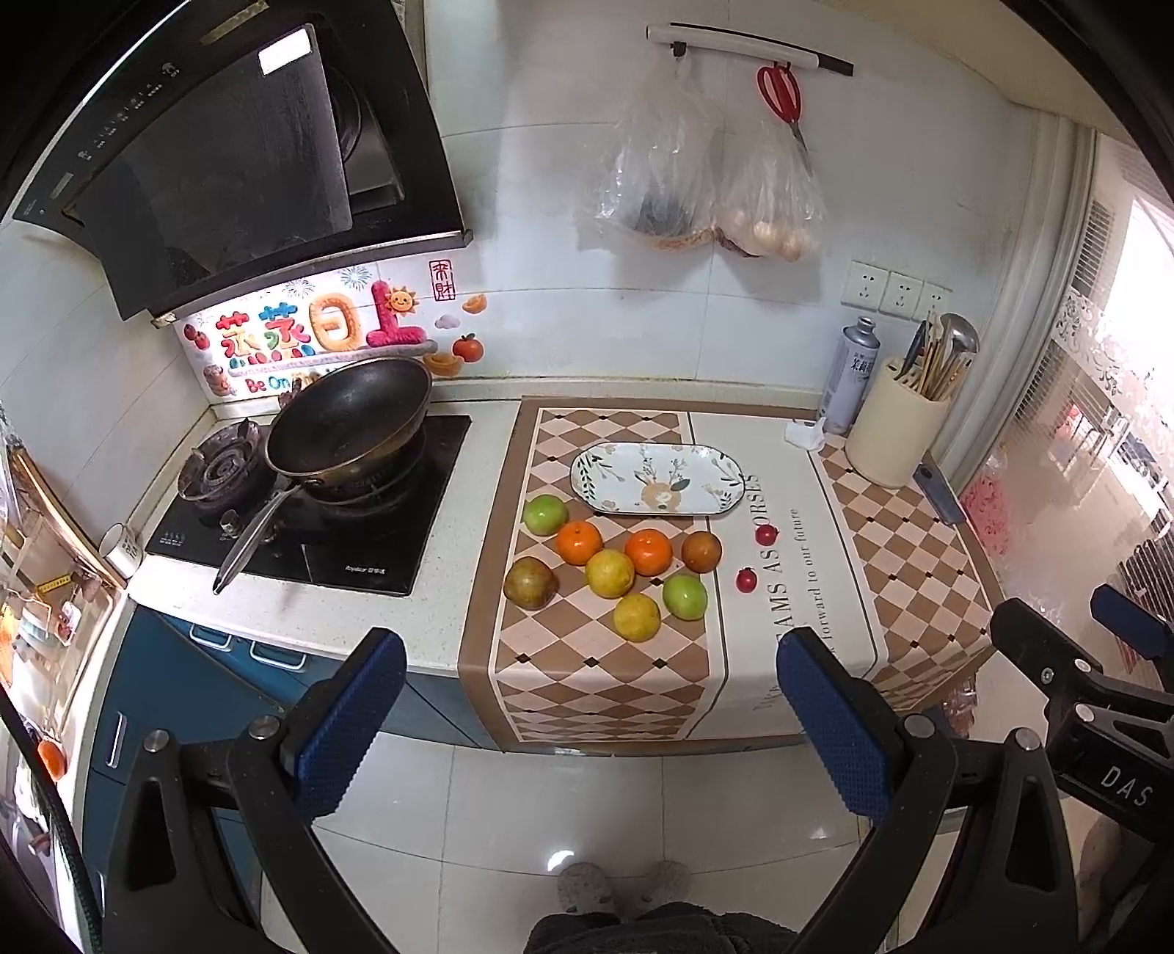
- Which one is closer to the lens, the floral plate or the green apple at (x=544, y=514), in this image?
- The green apple.
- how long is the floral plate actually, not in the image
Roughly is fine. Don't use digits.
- Twenty-eight centimetres.
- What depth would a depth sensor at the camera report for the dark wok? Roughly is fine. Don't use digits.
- Seventy-three centimetres.
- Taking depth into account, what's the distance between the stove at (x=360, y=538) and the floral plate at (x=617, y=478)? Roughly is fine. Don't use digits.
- Forty-three centimetres.
